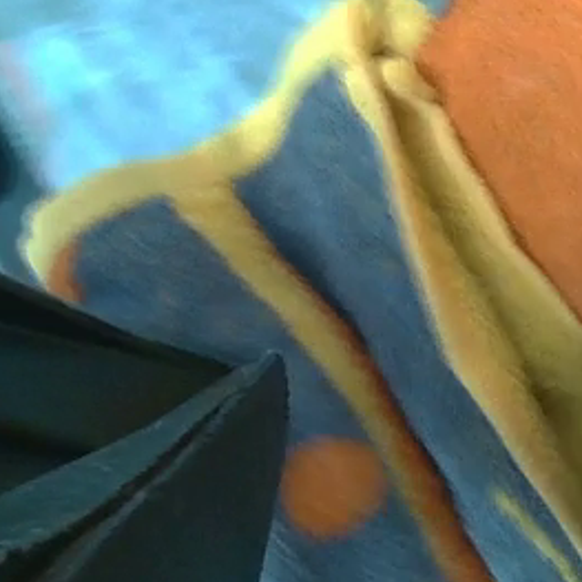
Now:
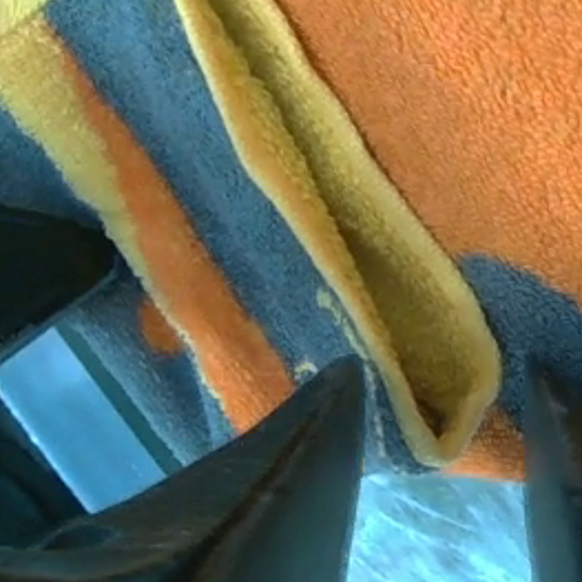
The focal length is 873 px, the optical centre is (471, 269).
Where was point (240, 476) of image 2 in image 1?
on the gripper
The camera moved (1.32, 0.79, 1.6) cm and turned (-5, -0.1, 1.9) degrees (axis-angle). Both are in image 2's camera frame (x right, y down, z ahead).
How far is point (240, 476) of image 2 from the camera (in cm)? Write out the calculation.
Match in image 1: it moves with the camera, so can't triangulate
Depth ≈ 9.2 cm
